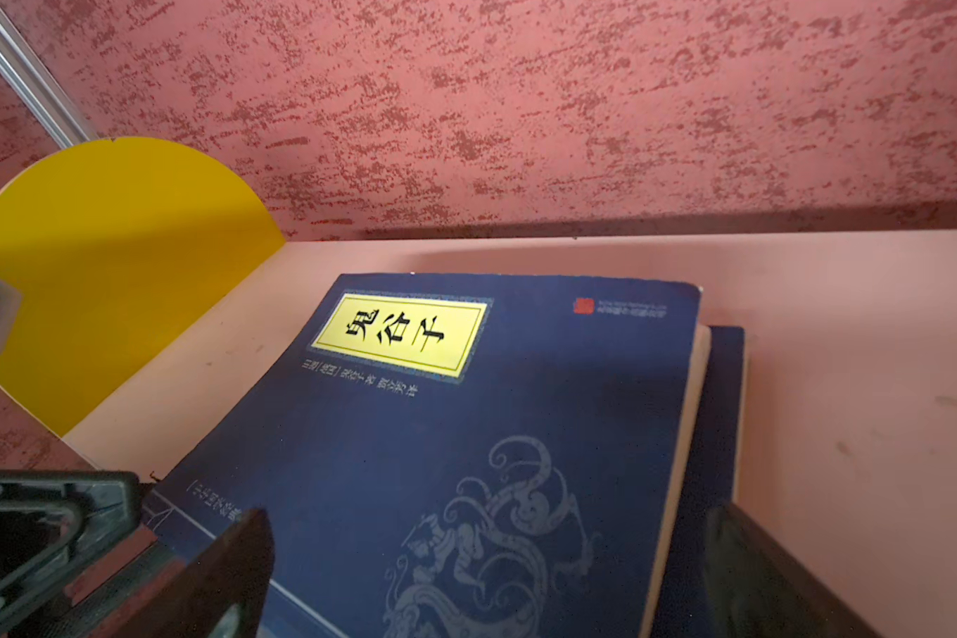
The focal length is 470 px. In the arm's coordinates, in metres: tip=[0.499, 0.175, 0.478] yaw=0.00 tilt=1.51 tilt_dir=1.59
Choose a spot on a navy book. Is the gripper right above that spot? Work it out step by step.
Navy book: pixel (454, 446)
Spot straight below the gripper: (534, 629)
Error right in the picture: about -0.021 m
Error up in the picture: about 0.051 m
Picture right, in the arm's axes = (cos(yaw), sin(yaw)) = (cos(0.00), sin(0.00)) = (1.000, 0.000)
Picture up, in the arm's axes = (-sin(yaw), cos(yaw)) = (0.000, 1.000)
Move = error right * picture right + error up * picture up = -0.021 * (1.000, 0.000) + 0.051 * (0.000, 1.000) = (-0.021, 0.051) m
Target = tip + move = (0.499, 0.175) + (-0.021, 0.051) = (0.478, 0.226) m
Distance to move = sqrt((-0.021)^2 + 0.051^2) = 0.055 m
Lined up (within 0.02 m)? 0.055 >= 0.02, so no
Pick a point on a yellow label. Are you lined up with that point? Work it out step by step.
Yellow label: pixel (416, 334)
Spot straight below the gripper: (534, 629)
Error right in the picture: about -0.038 m
Error up in the picture: about 0.104 m
Picture right, in the arm's axes = (cos(yaw), sin(yaw)) = (cos(0.00), sin(0.00)) = (1.000, 0.000)
Picture up, in the arm's axes = (-sin(yaw), cos(yaw)) = (0.000, 1.000)
Move = error right * picture right + error up * picture up = -0.038 * (1.000, 0.000) + 0.104 * (0.000, 1.000) = (-0.038, 0.104) m
Target = tip + move = (0.499, 0.175) + (-0.038, 0.104) = (0.461, 0.279) m
Distance to move = sqrt((-0.038)^2 + 0.104^2) = 0.111 m
Lined up (within 0.02 m)? 0.111 >= 0.02, so no
